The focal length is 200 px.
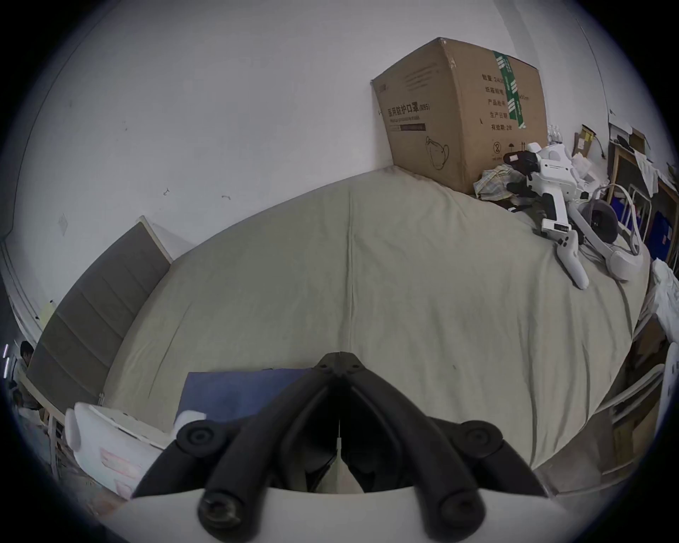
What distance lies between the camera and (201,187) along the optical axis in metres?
0.86

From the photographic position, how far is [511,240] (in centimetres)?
31.3

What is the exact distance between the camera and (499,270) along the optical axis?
0.27 meters

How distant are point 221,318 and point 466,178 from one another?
76.8cm

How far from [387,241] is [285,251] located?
0.910ft

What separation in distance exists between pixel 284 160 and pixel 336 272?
0.79 meters

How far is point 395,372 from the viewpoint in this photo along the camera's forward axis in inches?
8.62

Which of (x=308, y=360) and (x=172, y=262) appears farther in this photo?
(x=172, y=262)

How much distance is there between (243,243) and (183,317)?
36.1cm

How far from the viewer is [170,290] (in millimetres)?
651

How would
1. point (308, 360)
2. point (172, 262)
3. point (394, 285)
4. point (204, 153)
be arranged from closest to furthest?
point (308, 360) → point (394, 285) → point (204, 153) → point (172, 262)

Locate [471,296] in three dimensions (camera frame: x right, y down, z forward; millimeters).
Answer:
(201, 37, 262)

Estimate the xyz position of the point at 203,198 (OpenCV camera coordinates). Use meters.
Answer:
(-0.750, -0.405, 0.896)

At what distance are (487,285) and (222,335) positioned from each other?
1.628 ft

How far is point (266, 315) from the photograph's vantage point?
1.197ft

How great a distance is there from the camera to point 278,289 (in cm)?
41.4

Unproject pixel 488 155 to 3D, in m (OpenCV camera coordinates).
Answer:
(0.461, -0.359, 0.436)

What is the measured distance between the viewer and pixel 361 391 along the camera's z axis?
6.8 cm

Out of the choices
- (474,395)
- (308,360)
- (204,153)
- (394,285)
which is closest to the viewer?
(474,395)

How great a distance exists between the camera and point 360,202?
650mm

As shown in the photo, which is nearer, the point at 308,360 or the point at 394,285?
the point at 308,360

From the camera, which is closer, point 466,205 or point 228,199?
point 466,205

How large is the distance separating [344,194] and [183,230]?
98.7 cm
